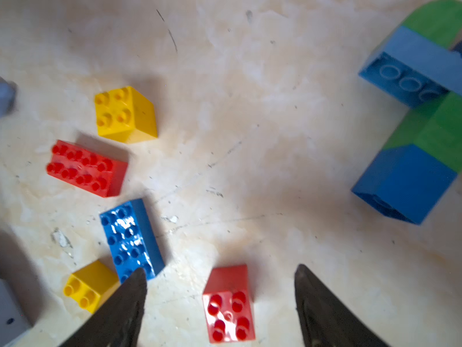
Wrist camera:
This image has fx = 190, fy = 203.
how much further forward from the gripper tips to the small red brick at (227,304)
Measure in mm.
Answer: about 17 mm
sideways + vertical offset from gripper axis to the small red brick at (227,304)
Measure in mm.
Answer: 7 mm to the right, then 46 mm down
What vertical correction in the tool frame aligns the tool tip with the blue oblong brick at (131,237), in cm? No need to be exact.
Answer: 3 cm down
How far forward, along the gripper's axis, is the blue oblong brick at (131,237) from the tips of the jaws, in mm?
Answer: about 57 mm
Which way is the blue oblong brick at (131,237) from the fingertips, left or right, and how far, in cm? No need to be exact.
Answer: 7 cm to the left
